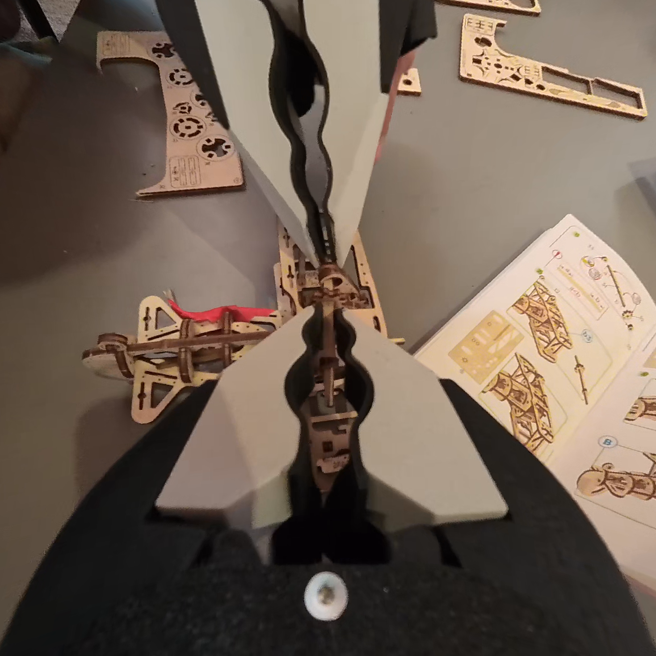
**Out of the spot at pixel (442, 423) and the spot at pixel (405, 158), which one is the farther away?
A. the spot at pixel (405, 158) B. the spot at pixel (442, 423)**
A

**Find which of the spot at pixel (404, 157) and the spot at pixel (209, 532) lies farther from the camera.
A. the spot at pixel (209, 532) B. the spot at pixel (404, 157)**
B

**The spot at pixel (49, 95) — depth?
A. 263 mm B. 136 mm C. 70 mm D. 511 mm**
A

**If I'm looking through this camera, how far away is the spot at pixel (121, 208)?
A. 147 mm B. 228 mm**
B

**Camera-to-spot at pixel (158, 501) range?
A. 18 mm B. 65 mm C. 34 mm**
B

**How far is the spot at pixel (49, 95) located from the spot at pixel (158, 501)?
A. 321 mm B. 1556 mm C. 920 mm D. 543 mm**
A

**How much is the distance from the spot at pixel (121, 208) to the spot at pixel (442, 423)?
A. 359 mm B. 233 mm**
B

